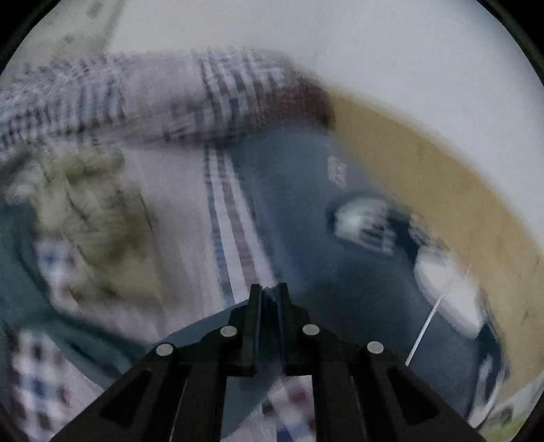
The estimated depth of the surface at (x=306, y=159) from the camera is 481 millimetres.
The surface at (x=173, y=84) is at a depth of 433 millimetres.
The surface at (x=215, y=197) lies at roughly 468 millimetres from the camera.
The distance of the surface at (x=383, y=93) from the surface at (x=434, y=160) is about 347 millimetres.
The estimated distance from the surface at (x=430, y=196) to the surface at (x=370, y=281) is 362 millimetres.
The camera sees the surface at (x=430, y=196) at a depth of 407 millimetres.
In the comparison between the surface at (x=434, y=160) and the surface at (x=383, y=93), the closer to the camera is the surface at (x=434, y=160).
